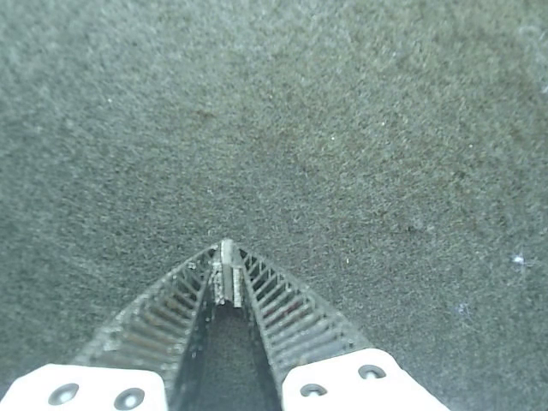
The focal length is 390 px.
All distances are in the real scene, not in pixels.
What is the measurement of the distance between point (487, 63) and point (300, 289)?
0.10 m

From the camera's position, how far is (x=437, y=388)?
136 millimetres

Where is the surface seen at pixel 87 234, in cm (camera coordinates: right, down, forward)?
(-6.0, 1.2, 13.3)

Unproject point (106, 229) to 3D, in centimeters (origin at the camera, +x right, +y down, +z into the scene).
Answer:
(-5.4, 1.0, 13.3)

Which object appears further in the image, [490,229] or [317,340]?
[490,229]

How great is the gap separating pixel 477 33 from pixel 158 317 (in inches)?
5.45

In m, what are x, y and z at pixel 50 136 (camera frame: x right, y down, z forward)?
(-0.073, -0.021, 0.132)

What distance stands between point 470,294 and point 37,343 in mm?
150

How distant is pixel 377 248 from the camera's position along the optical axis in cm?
13.6

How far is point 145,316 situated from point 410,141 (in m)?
0.10

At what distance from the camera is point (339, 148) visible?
136 millimetres

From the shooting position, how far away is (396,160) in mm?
136

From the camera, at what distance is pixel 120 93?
0.437ft

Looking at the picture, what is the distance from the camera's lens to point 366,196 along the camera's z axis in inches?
5.36

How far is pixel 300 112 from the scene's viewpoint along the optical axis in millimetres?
135

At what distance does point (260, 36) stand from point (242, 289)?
8.6 cm

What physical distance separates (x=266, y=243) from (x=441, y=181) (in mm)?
65

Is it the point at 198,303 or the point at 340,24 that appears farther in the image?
the point at 340,24

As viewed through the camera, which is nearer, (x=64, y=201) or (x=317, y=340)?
(x=317, y=340)

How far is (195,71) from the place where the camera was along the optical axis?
134mm

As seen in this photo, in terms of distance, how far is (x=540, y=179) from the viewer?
0.450ft
